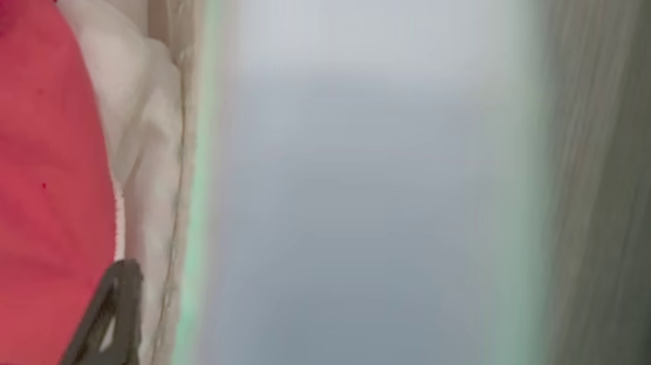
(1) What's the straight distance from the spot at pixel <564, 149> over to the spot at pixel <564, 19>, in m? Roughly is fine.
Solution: 0.05
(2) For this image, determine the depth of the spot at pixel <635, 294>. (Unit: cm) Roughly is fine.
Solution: 24
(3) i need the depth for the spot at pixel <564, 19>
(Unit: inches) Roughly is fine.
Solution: 9
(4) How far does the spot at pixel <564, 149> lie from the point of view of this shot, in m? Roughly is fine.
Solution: 0.24
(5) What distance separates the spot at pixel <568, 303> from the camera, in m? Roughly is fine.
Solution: 0.24
